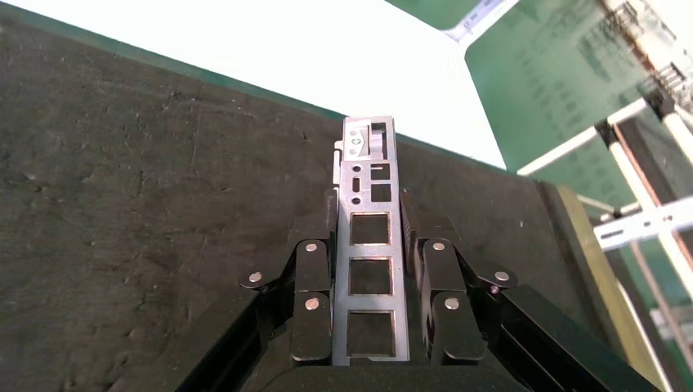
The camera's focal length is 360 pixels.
Looking through the camera, the spot at pixel (x=245, y=319) is about 4 inches away.
Along the camera's viewing axis, the spot at pixel (x=126, y=246) is 5 inches out.
The range from the camera to the spot at pixel (x=457, y=224) is 9 inches.
Out of the spot at pixel (x=13, y=167) and the spot at pixel (x=436, y=62), closest to the camera is the spot at pixel (x=13, y=167).
Looking through the camera, the black container at (x=122, y=204) is about 5 inches away.
The depth of the spot at pixel (x=97, y=174) is 5 inches.
